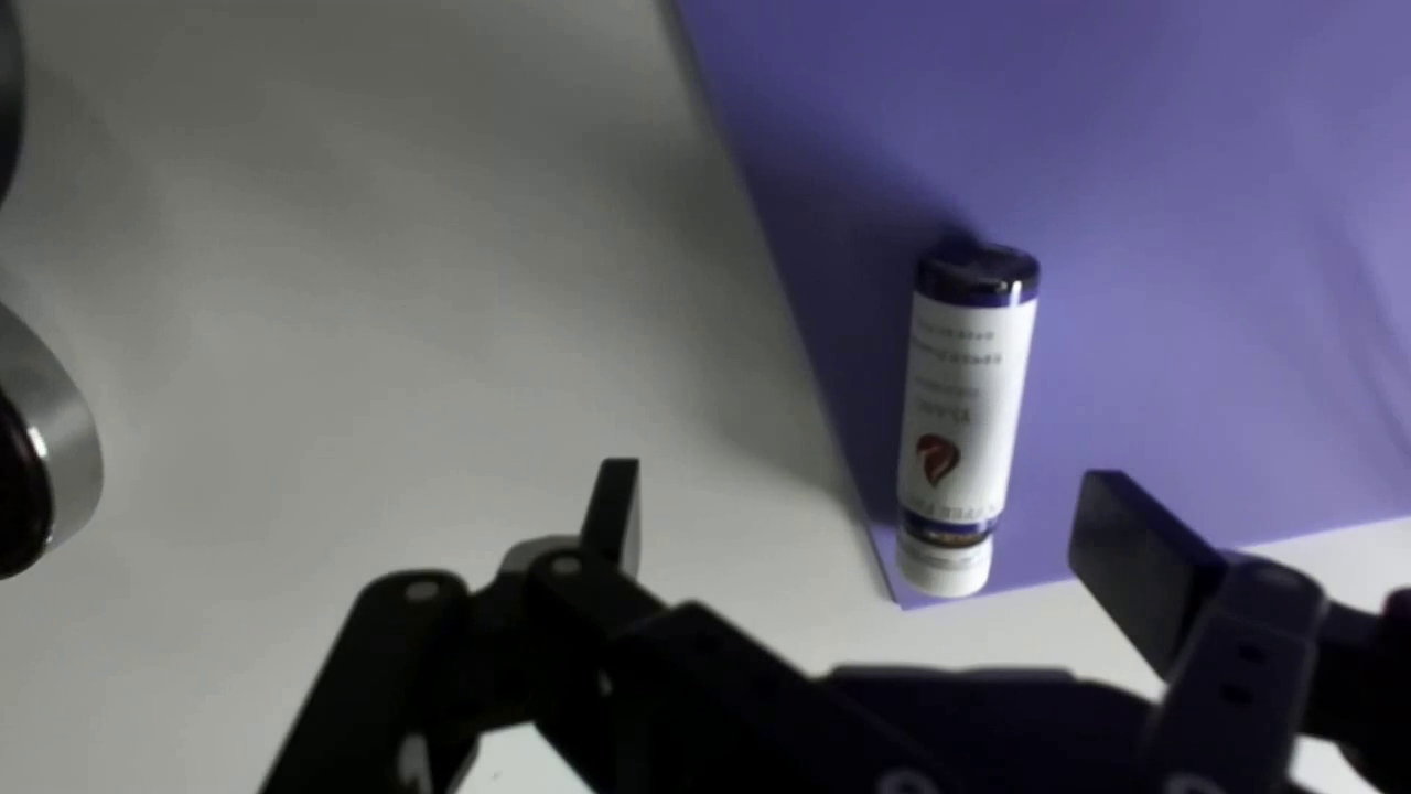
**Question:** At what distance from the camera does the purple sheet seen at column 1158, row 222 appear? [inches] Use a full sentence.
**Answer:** The distance from the camera to the purple sheet seen at column 1158, row 222 is 6 in.

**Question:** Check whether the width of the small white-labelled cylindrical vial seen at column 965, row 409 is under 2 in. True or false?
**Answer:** true

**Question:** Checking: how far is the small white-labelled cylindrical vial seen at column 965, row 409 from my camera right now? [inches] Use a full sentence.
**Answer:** The depth of the small white-labelled cylindrical vial seen at column 965, row 409 is 6 in.

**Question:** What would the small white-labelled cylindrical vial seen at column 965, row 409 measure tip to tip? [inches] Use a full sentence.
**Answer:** Based on the photo, the length of the small white-labelled cylindrical vial seen at column 965, row 409 is estimated at 3 in.

